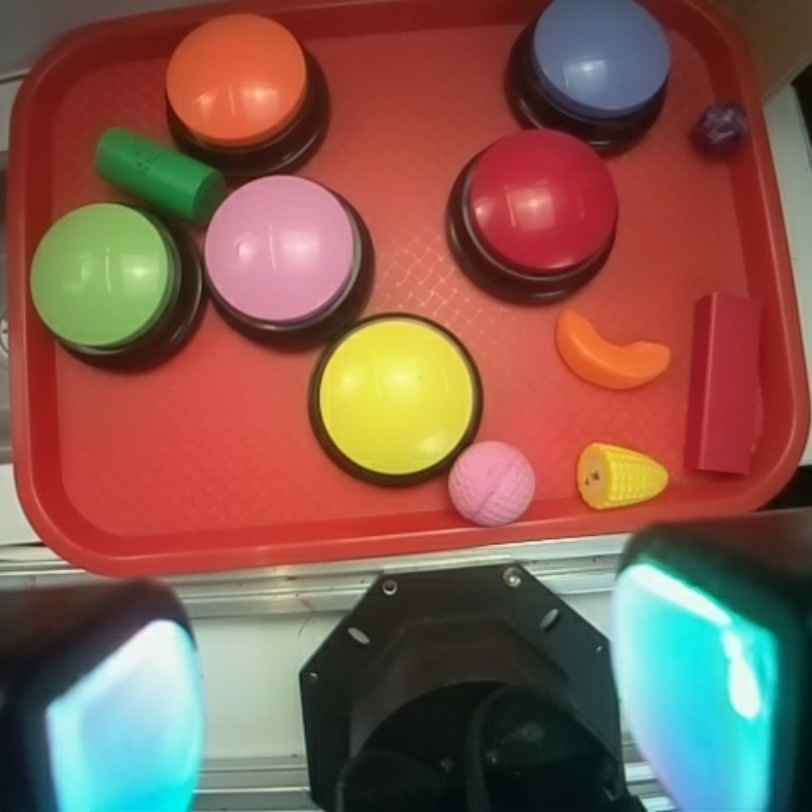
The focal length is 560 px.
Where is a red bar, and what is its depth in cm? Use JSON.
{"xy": [723, 383], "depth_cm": 28.6}
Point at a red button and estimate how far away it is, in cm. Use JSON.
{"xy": [537, 208], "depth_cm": 25.9}
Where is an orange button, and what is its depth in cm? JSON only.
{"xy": [239, 83], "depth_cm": 26.2}
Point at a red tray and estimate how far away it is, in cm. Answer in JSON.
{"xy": [217, 489], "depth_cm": 28.7}
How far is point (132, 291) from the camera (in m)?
0.260
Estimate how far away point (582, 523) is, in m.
0.279
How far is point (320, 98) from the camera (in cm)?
28.5
